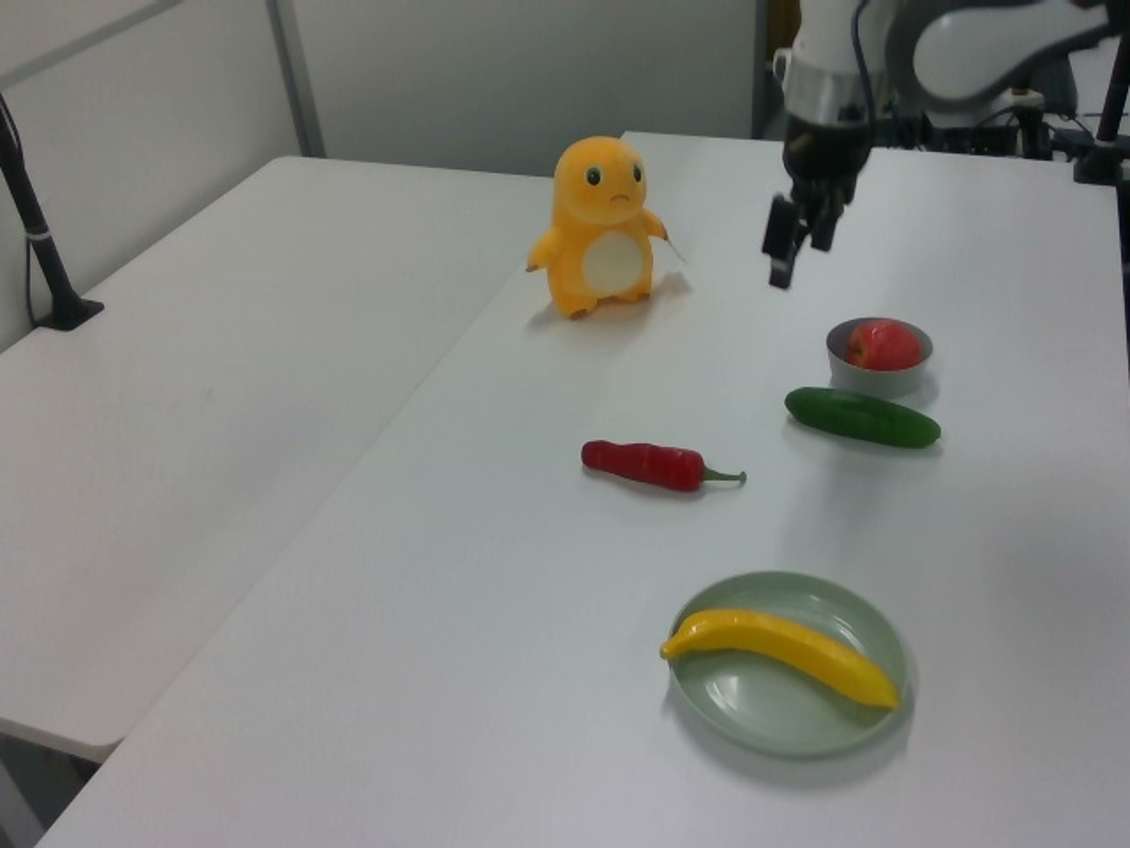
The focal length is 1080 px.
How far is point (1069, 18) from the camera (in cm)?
77.7
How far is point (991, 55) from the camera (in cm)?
79.4
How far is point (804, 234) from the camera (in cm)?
101.6
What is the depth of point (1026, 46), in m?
0.79
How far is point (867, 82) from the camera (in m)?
0.92
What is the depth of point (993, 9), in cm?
78.3
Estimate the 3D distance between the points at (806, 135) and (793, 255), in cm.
11.2
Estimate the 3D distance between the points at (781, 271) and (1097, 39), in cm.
33.6
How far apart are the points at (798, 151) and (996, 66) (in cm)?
21.2
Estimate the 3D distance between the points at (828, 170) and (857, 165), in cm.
3.1
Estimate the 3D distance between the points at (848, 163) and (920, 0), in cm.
19.1
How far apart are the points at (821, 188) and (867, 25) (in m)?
0.16
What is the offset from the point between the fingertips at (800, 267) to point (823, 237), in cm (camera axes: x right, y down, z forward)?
2.7, -3.3, 1.7
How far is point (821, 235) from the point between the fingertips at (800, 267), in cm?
4.7
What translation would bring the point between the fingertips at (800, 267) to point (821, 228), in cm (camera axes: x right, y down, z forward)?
2.4, -4.2, 1.3
